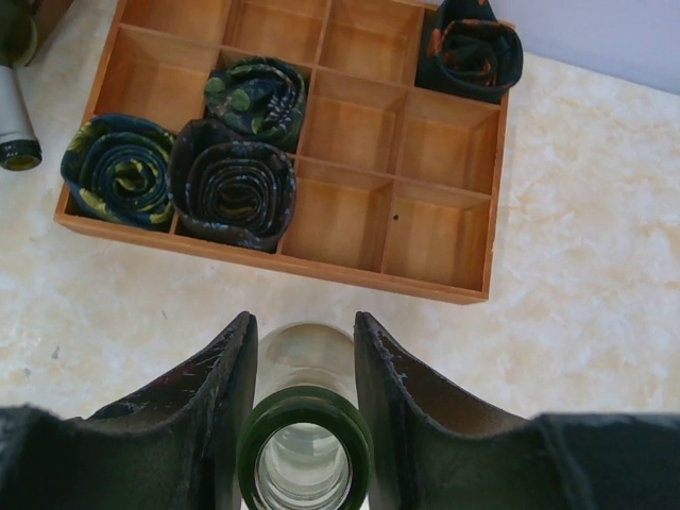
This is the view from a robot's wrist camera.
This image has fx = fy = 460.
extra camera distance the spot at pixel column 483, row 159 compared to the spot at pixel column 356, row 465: 30 centimetres
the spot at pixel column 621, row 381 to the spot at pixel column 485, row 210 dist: 21 centimetres
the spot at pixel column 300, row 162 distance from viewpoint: 38 centimetres
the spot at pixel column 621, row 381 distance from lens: 44 centimetres
